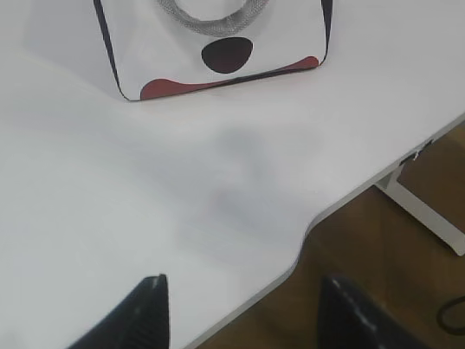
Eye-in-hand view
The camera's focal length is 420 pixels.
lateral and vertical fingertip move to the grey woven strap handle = Left by 10 mm, up by 78 mm
